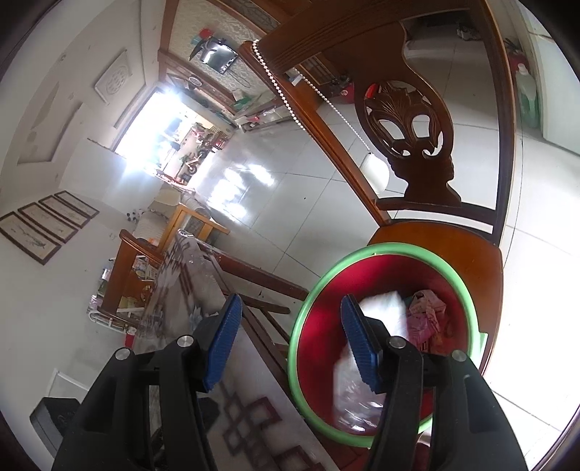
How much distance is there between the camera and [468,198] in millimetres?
740

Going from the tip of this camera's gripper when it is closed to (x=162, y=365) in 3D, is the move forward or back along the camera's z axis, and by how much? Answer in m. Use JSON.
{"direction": "back", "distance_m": 0.069}

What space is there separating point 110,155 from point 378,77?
3941 mm

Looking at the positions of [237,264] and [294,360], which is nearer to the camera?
[294,360]

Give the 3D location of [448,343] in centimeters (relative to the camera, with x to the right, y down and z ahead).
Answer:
(23.6, 14.7, 24.6)

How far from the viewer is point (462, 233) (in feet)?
1.30

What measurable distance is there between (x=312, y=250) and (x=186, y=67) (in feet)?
12.36

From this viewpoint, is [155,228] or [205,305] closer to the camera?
[205,305]

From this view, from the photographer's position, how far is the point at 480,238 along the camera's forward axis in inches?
14.11

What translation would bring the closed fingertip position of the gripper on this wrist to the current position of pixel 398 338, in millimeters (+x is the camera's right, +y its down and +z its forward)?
(41, 0, -54)

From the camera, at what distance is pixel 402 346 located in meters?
0.07

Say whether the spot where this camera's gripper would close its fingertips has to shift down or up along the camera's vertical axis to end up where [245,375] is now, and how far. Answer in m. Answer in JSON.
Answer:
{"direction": "down", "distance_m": 0.123}

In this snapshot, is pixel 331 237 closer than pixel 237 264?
No

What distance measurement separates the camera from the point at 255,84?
2.55 m

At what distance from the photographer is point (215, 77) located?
8.990ft

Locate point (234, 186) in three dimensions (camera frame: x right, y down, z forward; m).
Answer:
(-0.710, -0.739, 2.707)

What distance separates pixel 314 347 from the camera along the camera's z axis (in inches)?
12.13

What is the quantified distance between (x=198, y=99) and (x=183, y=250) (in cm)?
473.7

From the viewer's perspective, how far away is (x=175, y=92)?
355.1 centimetres

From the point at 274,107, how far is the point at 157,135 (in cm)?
336.1

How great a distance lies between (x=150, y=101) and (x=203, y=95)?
145.3 cm

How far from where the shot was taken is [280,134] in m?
2.44

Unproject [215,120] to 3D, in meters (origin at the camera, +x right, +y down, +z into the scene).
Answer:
(-1.632, -2.709, 4.131)

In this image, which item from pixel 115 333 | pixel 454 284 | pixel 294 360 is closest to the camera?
pixel 454 284

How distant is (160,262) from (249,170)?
2.04 metres

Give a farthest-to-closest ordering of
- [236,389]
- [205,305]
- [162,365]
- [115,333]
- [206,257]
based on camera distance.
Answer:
[115,333], [206,257], [205,305], [236,389], [162,365]

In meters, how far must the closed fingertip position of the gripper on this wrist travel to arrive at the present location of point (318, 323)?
0.21
